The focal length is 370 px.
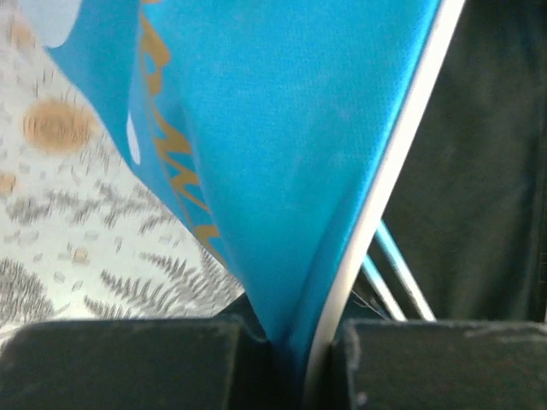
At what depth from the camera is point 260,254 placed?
79 millimetres

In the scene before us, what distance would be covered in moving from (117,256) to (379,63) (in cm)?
26.3

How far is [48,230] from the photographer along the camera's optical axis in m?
0.264

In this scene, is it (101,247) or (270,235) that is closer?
(270,235)

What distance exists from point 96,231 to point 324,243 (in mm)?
250

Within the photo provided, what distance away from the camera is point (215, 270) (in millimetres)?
316

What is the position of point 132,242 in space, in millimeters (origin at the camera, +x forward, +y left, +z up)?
(289, 106, -28)

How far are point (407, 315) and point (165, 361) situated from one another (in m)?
0.261

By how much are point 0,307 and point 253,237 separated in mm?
240

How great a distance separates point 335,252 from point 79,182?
26.1cm

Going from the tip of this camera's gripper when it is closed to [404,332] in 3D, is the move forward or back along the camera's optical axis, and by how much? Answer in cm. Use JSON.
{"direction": "back", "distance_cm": 11.7}

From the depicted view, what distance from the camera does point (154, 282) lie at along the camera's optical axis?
29.0 centimetres

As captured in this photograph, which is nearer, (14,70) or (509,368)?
(509,368)

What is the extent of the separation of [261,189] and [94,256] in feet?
0.778

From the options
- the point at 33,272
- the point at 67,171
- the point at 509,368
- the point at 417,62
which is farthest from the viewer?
the point at 67,171

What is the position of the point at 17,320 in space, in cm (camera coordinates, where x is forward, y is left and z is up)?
(24.7, 16.1, -7.3)

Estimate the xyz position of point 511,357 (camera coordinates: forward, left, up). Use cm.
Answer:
(3.0, -2.1, -1.3)

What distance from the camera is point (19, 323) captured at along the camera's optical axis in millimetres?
247

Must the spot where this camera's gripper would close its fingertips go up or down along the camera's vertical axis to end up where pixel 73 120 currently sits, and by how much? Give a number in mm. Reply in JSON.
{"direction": "up", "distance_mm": 82}

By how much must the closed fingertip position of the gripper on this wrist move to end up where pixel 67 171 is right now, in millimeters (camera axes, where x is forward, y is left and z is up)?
(129, 159, 44)

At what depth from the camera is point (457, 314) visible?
0.273 metres

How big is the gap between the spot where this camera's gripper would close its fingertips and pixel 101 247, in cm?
18.8

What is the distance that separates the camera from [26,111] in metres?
0.273

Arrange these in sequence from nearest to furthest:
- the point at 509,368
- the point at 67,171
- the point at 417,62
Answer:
1. the point at 509,368
2. the point at 417,62
3. the point at 67,171

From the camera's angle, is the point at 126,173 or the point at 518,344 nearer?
the point at 518,344

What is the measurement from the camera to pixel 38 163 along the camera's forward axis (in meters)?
0.270

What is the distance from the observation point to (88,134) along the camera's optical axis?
289mm
